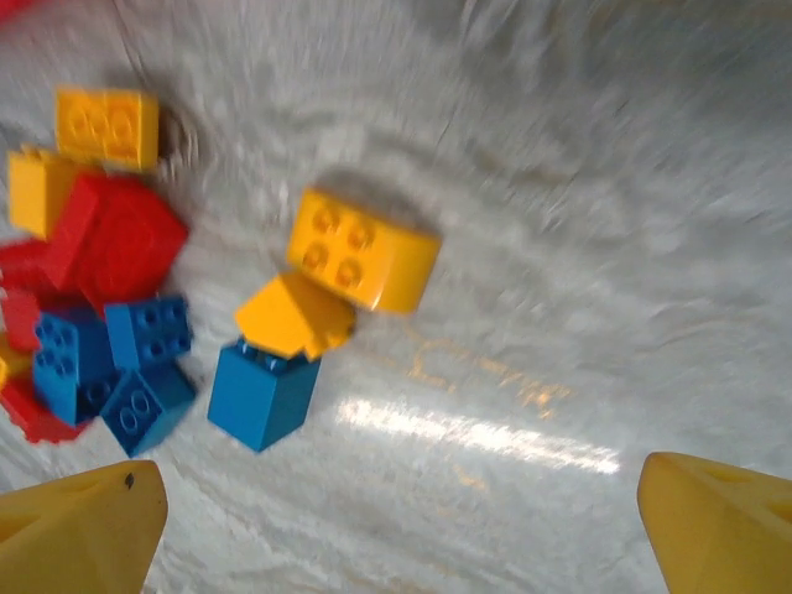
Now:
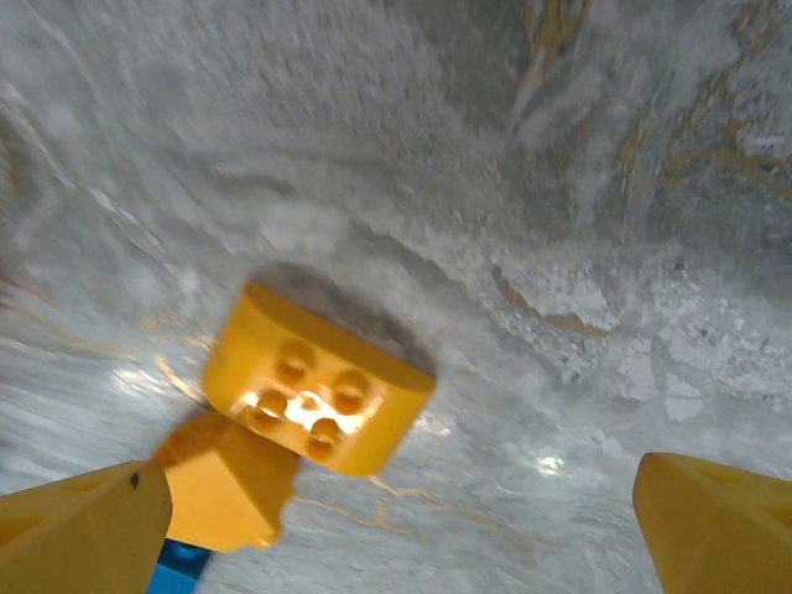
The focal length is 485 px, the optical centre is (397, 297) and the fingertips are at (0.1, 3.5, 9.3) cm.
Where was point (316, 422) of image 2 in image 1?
[341, 261]
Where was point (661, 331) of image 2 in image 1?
[622, 167]
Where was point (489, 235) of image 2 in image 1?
[461, 117]
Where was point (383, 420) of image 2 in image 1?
[384, 256]
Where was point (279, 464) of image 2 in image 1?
[330, 306]
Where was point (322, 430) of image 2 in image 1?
[345, 266]
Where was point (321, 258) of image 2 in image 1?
[354, 159]
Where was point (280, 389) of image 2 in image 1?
[317, 240]
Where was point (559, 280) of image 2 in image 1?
[523, 139]
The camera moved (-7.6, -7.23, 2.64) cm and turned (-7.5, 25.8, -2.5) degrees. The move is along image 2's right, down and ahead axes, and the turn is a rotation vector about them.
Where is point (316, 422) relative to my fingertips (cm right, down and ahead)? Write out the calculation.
Match in image 1: (341, 261)
Lens distortion: small
Without the rotation = (341, 261) rotated by (7.5, -25.8, 2.5) degrees = (89, 174)
Shift in y = 174 − 422 = -248 px
Pixels from centre = 174 − 297 = -123 px
Depth = (focal length × move down − pixels from centre × move ahead) / shift = (485 × (-7.23) − (-123) × 2.64) / (-248) = (-3506.55 − (-324.72)) / (-248) = -3181.83 / (-248) = 12.8 cm
Right of the camera = (x − centre x) × depth / focal length = (316 − 397) × 12.8 / 485 = -2.1 cm
Down from the camera = (y − centre y) × depth / focal length = (422 − 297) × 12.8 / 485 = 3.3 cm
Offset = (right, down, depth) − fingertips = (-2.1, 3.3, 12.8) − (0.1, 3.5, 9.3) = (-2.2, -0.2, 3.5) cm
Between the fingers? no
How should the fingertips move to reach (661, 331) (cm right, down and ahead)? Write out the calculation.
Match in image 1: (622, 167)
Lens distortion: small
Without the rotation = (622, 167) rotated by (7.5, -25.8, 2.5) degrees = (399, 117)
Shift in x = 399 − 661 = -262 px
Pixels from centre = 399 − 397 = 2 px
Depth = (focal length × move right − pixels from centre × move ahead) / shift = (485 × (-7.6) − 2 × 2.64) / (-262) = (-3686 − 5.28) / (-262) = -3691.28 / (-262) = 14.1 cm
Right of the camera = (x − centre x) × depth / focal length = (661 − 397) × 14.1 / 485 = 7.7 cm
Down from the camera = (y − centre y) × depth / focal length = (331 − 297) × 14.1 / 485 = 1.0 cm
Offset = (right, down, depth) − fingertips = (7.7, 1.0, 14.1) − (0.1, 3.5, 9.3) = (7.6, -2.5, 4.8) cm
Between the fingers? no
